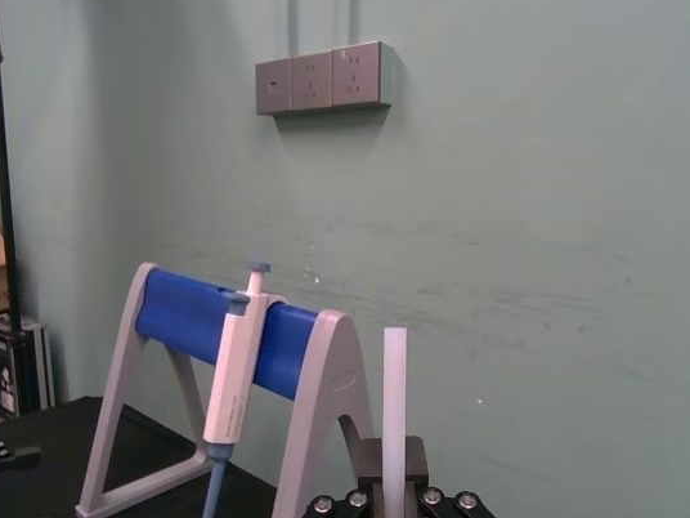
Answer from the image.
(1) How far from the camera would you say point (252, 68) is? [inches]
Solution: 37.1 inches.
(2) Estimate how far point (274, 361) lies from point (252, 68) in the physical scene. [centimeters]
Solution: 69.7 centimeters.
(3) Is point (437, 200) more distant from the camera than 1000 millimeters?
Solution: No.
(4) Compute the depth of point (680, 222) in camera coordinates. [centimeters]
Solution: 55.4 centimeters.
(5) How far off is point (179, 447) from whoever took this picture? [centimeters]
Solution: 69.8 centimeters.
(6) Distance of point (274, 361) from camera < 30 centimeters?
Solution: No.
